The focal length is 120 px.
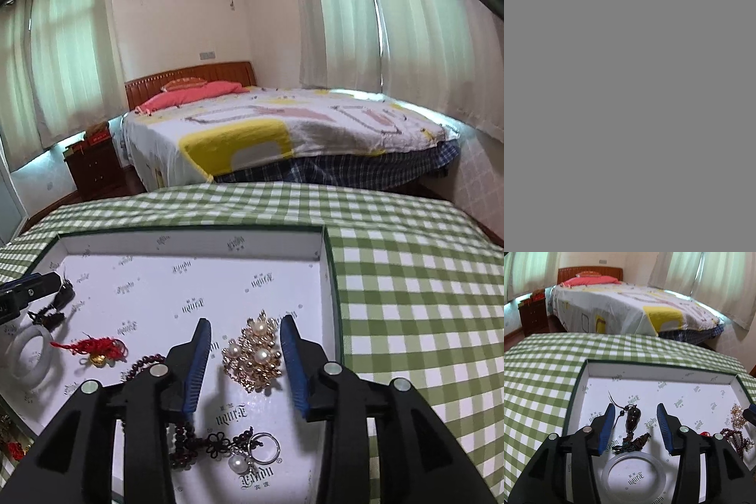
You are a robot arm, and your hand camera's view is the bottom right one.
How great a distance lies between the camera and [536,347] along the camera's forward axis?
235mm

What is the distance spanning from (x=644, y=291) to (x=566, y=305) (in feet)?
2.222

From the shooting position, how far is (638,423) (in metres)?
0.149

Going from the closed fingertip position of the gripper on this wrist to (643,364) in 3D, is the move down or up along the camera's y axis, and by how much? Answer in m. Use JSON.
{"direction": "up", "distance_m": 0.054}

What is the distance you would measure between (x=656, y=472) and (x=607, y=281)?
2.135 metres

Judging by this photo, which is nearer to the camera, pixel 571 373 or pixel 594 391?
pixel 594 391

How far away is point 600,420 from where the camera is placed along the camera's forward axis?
91mm

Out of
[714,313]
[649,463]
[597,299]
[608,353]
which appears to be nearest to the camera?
[649,463]

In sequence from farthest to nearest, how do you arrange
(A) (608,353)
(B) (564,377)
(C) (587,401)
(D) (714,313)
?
(D) (714,313), (A) (608,353), (B) (564,377), (C) (587,401)

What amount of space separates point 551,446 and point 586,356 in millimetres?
200

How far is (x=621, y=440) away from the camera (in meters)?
0.131

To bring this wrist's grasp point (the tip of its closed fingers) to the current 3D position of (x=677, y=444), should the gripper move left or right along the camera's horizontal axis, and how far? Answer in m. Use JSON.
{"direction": "right", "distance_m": 0.024}

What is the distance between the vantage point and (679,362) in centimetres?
23.8

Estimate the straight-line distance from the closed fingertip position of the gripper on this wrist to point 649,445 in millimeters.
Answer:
52

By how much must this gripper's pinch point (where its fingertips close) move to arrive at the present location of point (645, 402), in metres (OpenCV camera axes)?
(0.015, 0.003, 0.042)

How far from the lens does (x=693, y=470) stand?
40 mm

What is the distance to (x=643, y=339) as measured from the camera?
12.67 inches

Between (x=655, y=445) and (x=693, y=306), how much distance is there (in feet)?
3.664

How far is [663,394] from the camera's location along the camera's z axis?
18.7 centimetres

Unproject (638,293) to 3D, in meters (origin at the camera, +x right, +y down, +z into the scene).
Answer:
(0.046, -0.507, 0.588)

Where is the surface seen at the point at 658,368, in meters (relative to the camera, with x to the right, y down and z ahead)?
(0.046, -0.016, 0.189)

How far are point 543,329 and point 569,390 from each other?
1.887 meters

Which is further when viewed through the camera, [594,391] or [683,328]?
[683,328]

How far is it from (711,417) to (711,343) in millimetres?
1649

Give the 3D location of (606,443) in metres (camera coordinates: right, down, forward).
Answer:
(-0.018, 0.050, 0.080)

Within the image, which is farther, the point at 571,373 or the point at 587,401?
the point at 571,373

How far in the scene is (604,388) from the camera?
182mm
